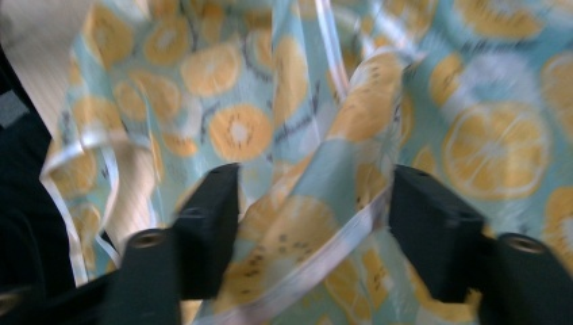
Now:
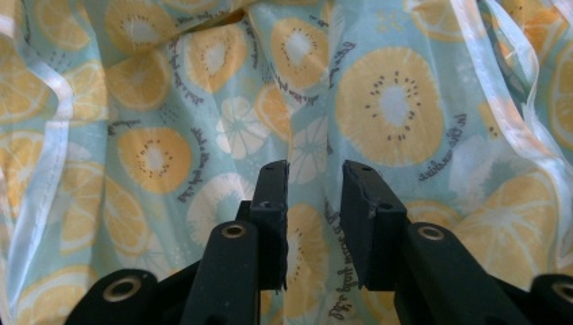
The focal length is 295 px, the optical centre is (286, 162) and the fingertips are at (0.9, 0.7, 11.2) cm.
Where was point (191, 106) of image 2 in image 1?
[255, 81]
